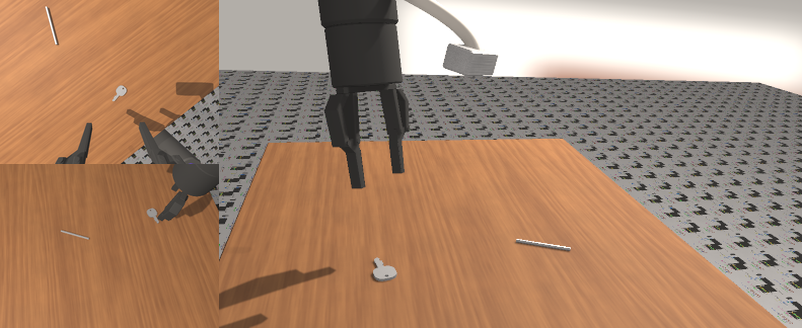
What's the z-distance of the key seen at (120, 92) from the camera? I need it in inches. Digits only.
8.6

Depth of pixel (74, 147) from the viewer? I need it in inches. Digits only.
9.0

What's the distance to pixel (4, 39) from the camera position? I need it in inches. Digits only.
6.8

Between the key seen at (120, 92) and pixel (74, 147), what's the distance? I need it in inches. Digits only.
6.8

